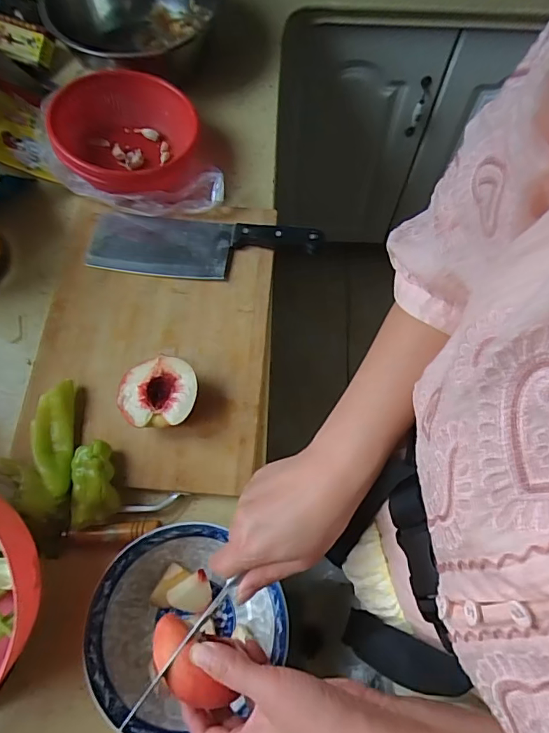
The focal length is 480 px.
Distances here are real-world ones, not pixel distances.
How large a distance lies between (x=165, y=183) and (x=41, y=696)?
525 mm

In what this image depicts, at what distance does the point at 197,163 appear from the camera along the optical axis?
55.5cm

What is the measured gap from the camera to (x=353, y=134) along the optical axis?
1080 millimetres

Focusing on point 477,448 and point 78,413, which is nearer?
point 477,448

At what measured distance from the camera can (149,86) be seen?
0.563m

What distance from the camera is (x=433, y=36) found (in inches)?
30.52

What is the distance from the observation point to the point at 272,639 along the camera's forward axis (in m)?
0.425

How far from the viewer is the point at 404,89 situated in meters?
0.898

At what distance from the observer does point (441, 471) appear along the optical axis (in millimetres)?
219

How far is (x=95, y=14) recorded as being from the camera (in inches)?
23.75

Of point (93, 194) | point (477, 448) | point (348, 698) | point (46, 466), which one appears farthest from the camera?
point (93, 194)

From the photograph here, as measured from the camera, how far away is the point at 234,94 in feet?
2.143

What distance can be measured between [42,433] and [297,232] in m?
0.347

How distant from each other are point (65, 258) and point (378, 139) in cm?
85.5

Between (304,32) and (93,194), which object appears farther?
(304,32)

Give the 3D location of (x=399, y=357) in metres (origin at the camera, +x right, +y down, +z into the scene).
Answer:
(0.088, -0.007, 0.338)

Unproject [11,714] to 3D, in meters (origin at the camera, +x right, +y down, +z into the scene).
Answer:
(-0.231, 0.305, 0.419)

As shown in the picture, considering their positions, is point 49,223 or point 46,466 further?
point 49,223

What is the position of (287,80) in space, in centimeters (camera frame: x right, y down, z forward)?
(2.3, -51.3, 85.8)

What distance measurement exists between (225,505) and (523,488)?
0.354m

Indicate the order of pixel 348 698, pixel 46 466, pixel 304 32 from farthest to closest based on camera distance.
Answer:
pixel 304 32 → pixel 46 466 → pixel 348 698

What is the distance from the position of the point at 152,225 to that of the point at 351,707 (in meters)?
0.505

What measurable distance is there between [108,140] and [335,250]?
672mm
